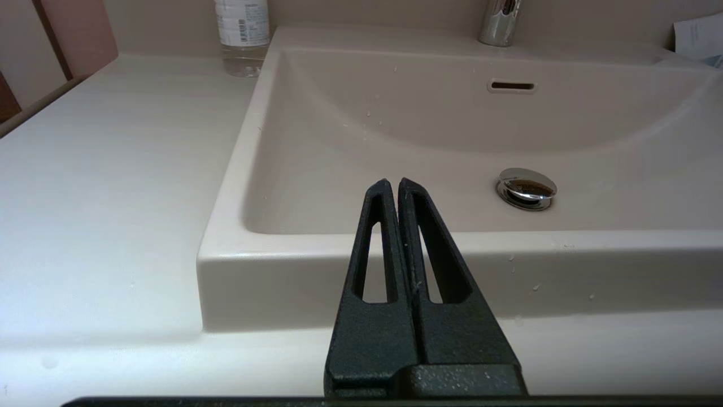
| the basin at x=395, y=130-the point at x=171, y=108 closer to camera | the point at x=171, y=108 |
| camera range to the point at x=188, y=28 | 0.514m |
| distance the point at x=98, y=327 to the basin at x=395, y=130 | 0.385m |
